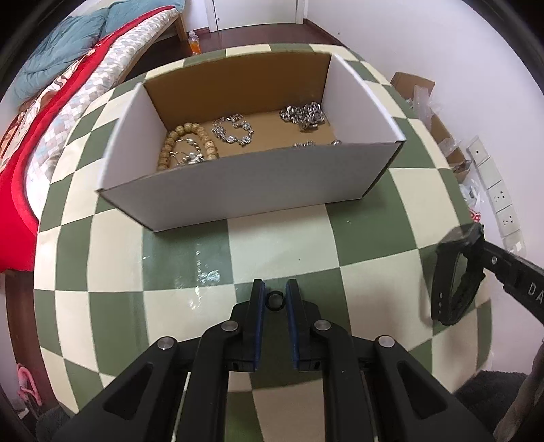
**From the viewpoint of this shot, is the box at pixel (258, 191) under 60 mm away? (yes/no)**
No

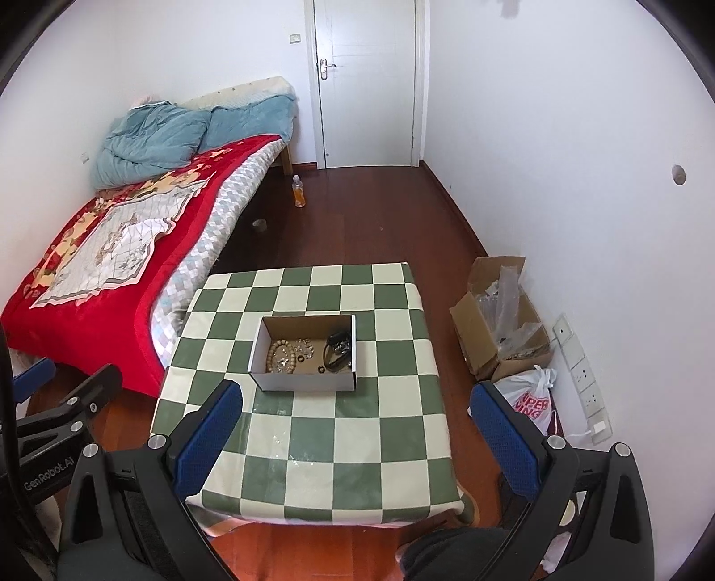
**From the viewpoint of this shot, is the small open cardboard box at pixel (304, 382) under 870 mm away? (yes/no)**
Yes

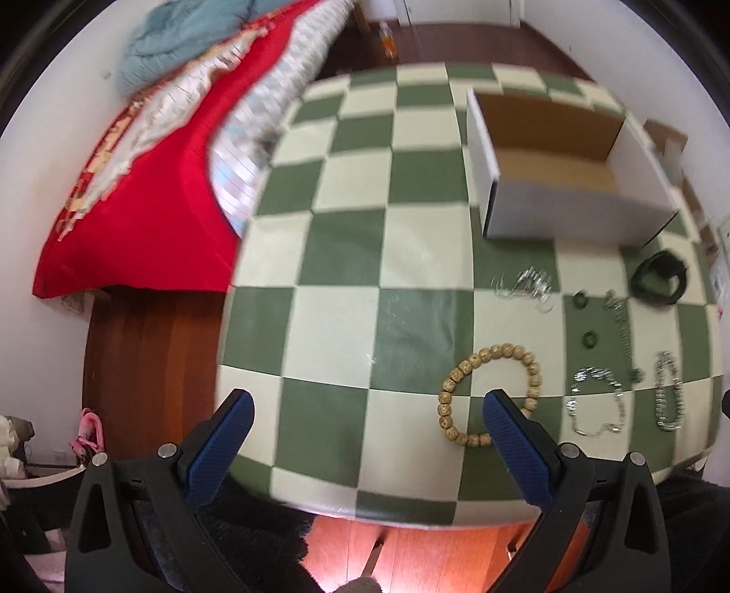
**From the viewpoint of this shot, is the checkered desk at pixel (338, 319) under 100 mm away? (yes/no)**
No

